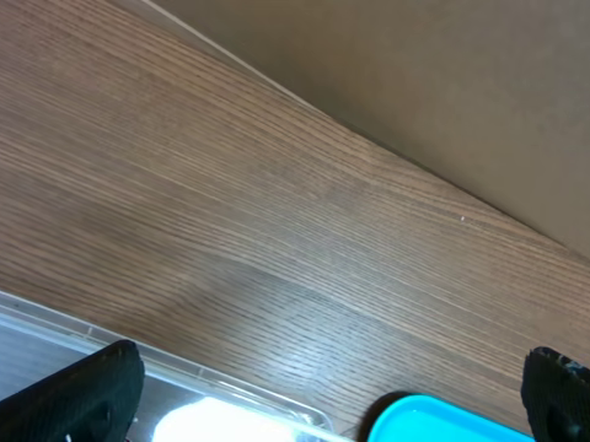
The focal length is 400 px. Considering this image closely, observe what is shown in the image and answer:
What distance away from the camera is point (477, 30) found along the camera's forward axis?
0.832ft

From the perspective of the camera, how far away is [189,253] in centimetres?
34.1

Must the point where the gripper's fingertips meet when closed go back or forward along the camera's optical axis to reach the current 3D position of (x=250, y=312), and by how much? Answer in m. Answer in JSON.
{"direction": "forward", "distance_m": 0.244}

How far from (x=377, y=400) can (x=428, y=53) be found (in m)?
0.289

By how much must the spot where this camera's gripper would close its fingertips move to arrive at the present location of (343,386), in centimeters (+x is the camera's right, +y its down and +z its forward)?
(3.3, 10.8, 24.4)

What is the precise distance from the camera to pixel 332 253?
0.368m

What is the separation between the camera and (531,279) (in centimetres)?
40.9

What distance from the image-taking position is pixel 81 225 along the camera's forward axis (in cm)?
33.0

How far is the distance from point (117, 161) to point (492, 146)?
325 millimetres

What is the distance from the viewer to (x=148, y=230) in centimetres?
33.9

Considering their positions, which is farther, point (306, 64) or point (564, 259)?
point (564, 259)

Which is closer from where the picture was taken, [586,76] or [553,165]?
[586,76]

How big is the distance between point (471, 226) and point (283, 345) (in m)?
0.232

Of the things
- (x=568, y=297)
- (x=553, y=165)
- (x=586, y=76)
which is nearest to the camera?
(x=586, y=76)

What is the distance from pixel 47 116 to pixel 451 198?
1.248ft

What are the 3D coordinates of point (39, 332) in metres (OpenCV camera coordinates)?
(-0.180, 0.079, 0.300)

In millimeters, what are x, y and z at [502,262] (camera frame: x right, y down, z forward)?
(221, 44, 406)

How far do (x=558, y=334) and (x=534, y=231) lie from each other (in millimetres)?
114

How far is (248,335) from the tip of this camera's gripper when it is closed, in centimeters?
25.1

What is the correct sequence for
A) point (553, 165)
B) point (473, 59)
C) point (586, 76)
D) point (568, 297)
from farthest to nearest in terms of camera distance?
point (568, 297)
point (553, 165)
point (473, 59)
point (586, 76)

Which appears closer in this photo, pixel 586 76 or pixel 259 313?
pixel 586 76

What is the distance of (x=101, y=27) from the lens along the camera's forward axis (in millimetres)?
377

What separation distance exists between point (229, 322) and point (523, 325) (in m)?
0.297

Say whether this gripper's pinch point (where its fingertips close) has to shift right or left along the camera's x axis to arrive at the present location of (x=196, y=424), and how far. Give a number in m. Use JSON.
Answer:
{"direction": "left", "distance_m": 0.082}

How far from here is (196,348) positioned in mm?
323

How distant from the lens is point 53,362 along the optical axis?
0.974ft

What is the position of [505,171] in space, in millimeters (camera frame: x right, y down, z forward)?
(202, -48, 364)
